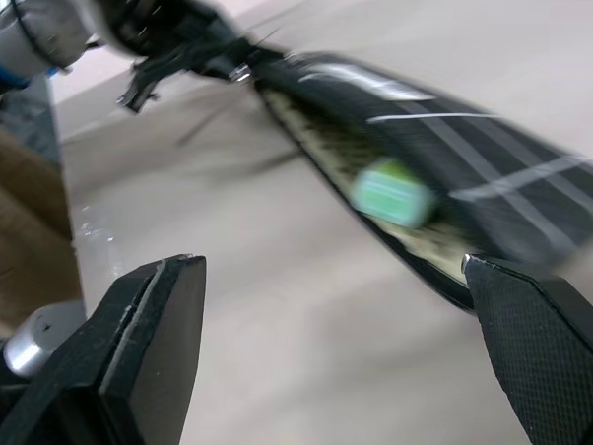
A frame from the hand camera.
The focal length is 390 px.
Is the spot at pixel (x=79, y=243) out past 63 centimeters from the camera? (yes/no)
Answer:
no
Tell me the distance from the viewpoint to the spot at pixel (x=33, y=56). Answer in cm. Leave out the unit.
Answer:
28.5
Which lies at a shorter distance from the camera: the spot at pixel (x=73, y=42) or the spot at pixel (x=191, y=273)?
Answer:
spot at pixel (x=191, y=273)
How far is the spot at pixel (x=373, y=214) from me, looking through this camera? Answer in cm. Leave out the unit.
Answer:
15.6
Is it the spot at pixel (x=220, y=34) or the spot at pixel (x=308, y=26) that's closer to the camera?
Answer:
spot at pixel (x=220, y=34)
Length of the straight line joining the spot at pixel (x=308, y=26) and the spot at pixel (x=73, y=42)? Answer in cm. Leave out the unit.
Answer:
19.0
